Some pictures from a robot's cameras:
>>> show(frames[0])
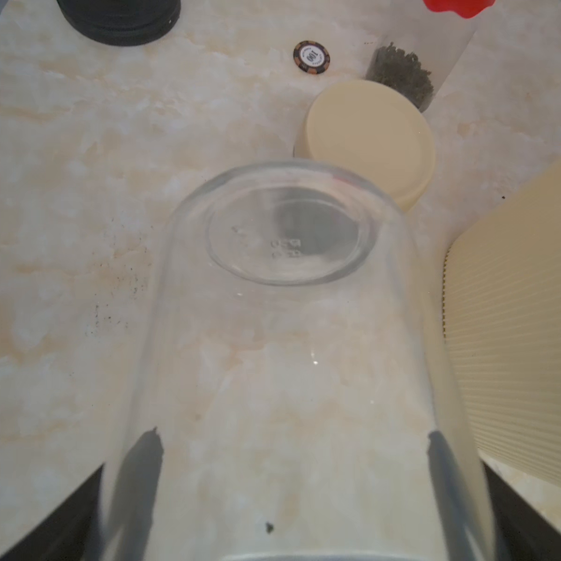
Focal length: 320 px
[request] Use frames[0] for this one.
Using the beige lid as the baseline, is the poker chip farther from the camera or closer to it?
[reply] Farther
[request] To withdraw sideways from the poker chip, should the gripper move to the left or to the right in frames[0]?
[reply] Left
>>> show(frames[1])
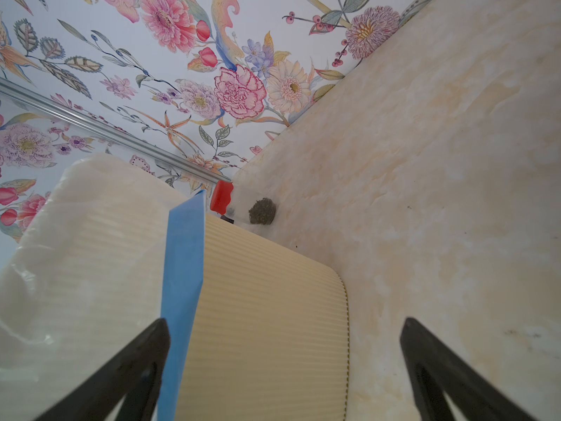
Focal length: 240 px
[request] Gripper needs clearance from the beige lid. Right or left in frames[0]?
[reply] Left
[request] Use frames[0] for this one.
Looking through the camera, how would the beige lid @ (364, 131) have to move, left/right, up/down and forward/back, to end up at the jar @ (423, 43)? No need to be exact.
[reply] Right by 3 inches; up by 4 inches; forward by 3 inches
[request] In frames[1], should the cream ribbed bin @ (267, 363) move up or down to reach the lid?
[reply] Up
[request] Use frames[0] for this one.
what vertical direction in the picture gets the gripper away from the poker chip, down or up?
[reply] Down
